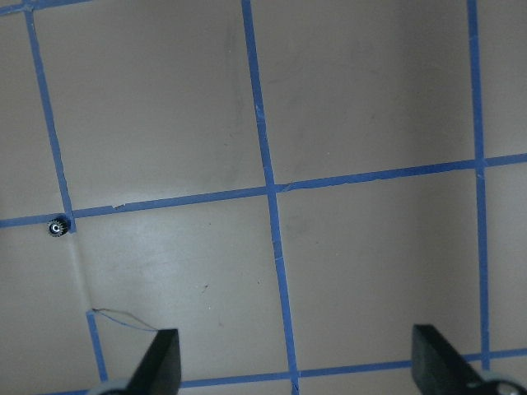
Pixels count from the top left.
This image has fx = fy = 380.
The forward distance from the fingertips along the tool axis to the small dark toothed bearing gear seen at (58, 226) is 297 millimetres.
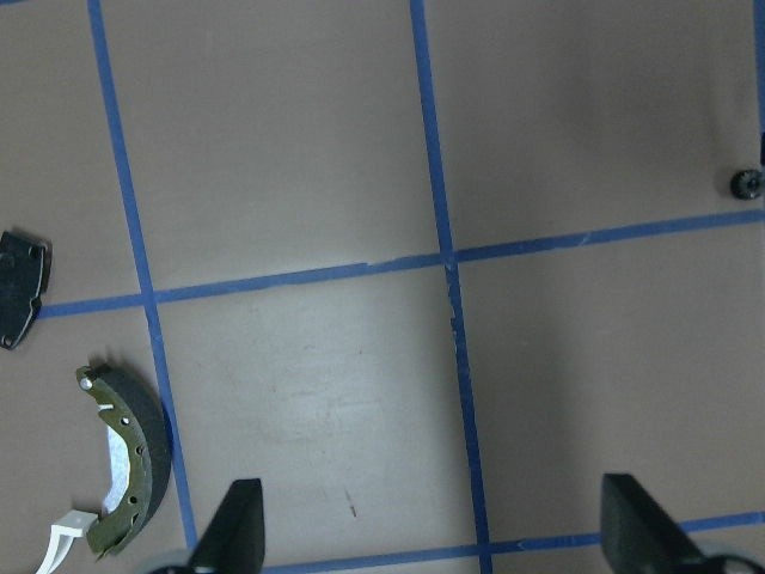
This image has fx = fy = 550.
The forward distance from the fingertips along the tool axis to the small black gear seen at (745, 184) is 262 millimetres.
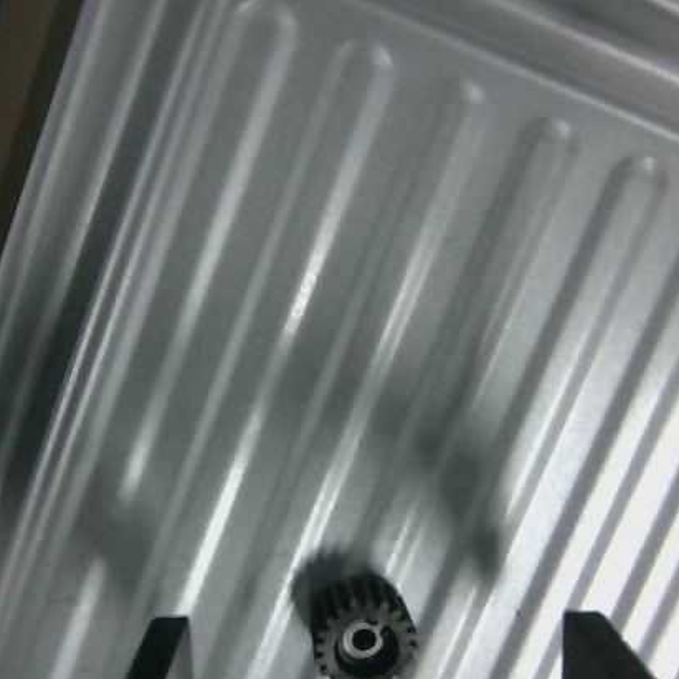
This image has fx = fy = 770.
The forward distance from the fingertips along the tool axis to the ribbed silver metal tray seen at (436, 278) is 6 millimetres.
